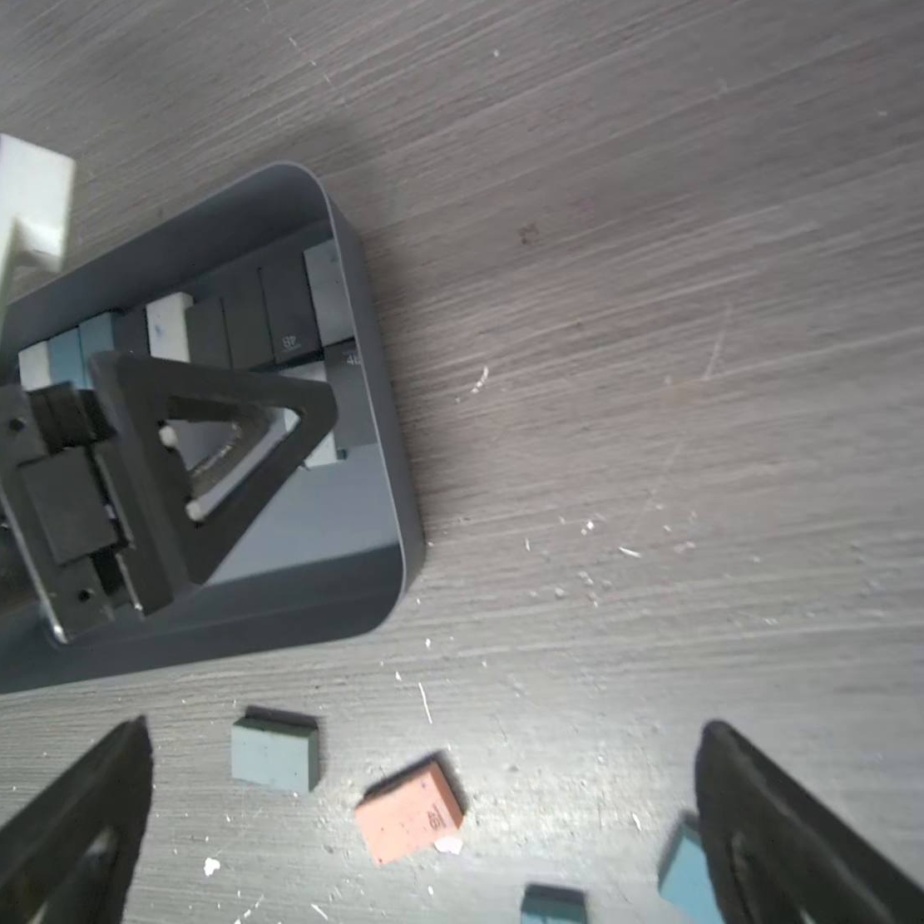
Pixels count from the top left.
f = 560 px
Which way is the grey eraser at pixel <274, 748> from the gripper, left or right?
Left
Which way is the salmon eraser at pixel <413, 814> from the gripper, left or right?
Left
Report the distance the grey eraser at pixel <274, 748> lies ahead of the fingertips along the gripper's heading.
11.6cm
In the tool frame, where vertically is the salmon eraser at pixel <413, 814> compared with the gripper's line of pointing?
16.3cm down
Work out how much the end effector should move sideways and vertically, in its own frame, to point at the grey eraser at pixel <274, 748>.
8.0cm left, then 16.5cm down
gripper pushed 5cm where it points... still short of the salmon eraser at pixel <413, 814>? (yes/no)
Yes
